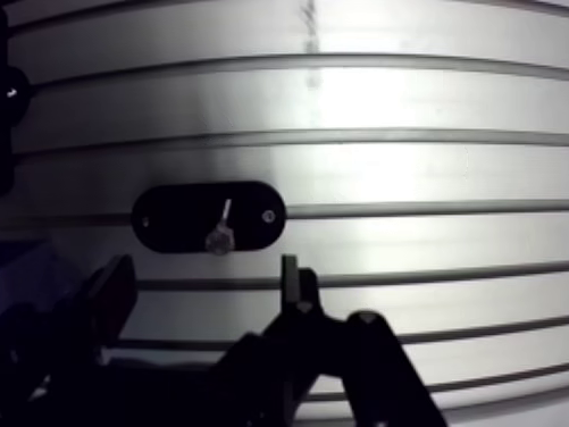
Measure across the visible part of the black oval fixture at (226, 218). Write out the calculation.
Physical size ≈ 10.4 cm
Opposite edges: (132, 218), (285, 218)
Size in the image = 285 - 132 = 153 px
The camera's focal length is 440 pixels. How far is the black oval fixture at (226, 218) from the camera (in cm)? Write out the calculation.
Distance = focal length · physical size / size in the image = 440 · 10.4 / 153 = 29.9 cm
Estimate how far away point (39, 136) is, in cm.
28.0
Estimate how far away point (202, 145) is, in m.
0.285
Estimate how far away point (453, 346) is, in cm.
31.4
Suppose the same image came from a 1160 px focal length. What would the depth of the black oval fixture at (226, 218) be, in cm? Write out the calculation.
Distance = focal length · physical size / size in the image = 1160 · 10.4 / 153 = 78.8 cm
